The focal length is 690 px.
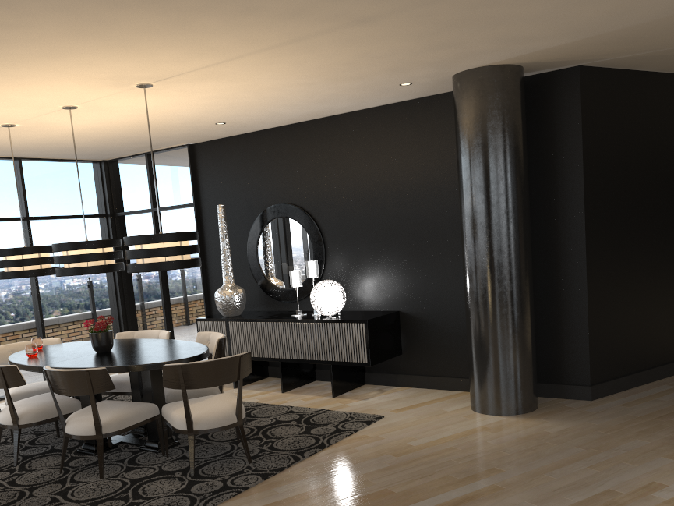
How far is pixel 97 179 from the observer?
8.94 meters

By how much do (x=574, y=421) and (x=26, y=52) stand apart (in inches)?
177

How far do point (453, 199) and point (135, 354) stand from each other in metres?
3.11

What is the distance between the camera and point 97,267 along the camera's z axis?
536 centimetres

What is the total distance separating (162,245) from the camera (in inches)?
192

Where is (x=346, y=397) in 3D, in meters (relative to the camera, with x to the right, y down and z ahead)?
(0.09, 1.39, 6.53)

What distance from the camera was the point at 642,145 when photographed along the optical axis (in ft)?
20.2

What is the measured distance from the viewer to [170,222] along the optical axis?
8.48m

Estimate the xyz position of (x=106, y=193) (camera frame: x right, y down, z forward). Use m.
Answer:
(-2.97, -0.76, 8.93)

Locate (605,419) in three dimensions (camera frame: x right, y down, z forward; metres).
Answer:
(2.05, 1.27, 5.21)

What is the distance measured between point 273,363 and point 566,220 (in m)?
3.60

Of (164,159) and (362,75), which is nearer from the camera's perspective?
(362,75)

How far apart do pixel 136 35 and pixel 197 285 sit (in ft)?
15.6

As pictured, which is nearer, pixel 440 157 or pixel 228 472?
pixel 228 472

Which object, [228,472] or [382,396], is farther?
[382,396]

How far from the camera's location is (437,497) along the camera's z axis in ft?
12.9

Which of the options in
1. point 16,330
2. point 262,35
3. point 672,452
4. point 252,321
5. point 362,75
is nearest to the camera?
point 262,35

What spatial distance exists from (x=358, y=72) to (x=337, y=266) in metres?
2.38

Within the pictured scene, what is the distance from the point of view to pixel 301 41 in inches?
169

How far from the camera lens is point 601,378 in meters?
5.85

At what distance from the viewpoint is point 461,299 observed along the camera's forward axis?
6.38 metres

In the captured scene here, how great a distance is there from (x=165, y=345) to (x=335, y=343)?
5.36 ft

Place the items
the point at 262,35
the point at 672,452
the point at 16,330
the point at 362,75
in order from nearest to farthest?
1. the point at 262,35
2. the point at 672,452
3. the point at 362,75
4. the point at 16,330
